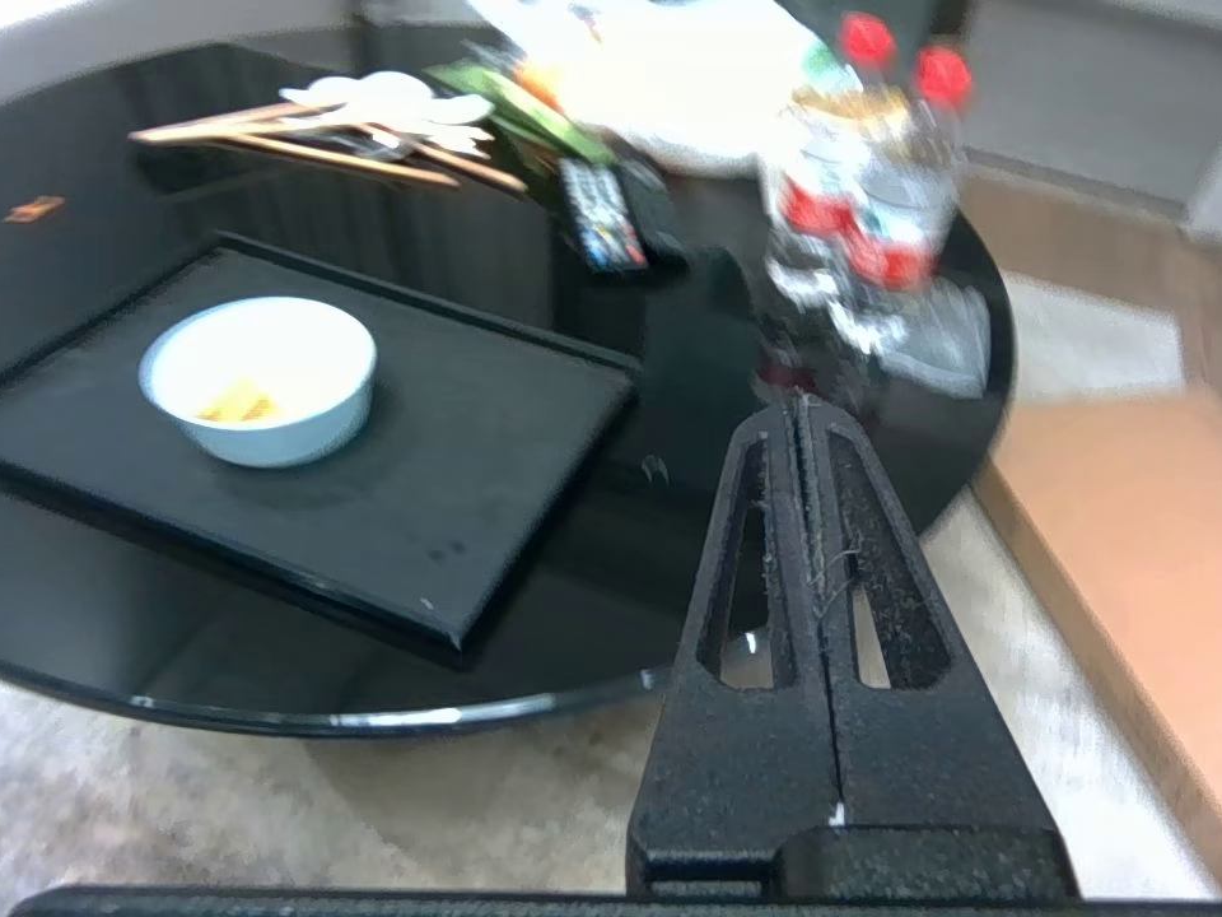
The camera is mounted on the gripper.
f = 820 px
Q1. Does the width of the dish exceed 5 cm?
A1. yep

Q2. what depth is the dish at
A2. 51.3 cm

